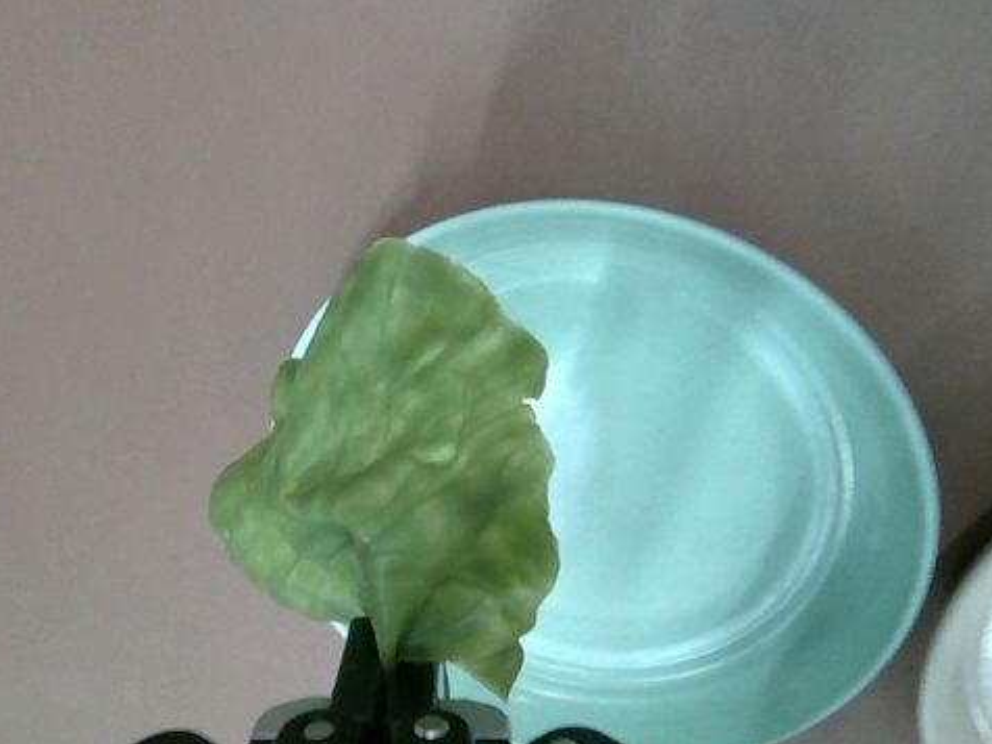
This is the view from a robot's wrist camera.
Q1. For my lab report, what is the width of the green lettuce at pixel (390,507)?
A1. Roughly 5.9 centimetres

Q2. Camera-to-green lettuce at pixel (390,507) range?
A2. Roughly 13.8 centimetres

